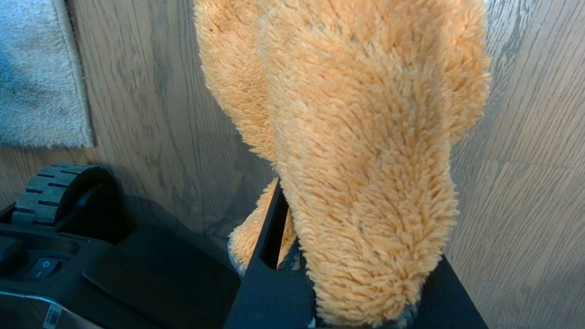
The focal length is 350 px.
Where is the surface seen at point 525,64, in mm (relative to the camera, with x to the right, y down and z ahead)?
(256, -110, 367)

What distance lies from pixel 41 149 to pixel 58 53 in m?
0.161

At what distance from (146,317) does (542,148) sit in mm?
501

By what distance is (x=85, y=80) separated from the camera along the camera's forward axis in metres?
0.455

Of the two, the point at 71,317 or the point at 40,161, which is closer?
the point at 71,317

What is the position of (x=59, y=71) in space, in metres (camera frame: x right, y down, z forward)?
(-0.284, -0.114, 0.436)

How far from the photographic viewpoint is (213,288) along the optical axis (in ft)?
1.657

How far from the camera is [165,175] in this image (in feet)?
1.657

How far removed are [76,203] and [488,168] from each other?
1.721 feet

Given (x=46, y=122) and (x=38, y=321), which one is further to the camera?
(x=46, y=122)

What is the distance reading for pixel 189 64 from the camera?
42.8 centimetres

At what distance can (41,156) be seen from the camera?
51.7 cm

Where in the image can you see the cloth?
[350,130]

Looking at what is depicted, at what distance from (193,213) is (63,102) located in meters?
0.222

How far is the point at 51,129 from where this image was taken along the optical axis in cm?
47.1

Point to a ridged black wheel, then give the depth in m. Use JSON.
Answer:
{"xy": [50, 192], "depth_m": 0.419}

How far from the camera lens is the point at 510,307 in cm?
53.6

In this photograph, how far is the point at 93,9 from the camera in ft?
1.357

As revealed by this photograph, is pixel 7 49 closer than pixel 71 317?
No
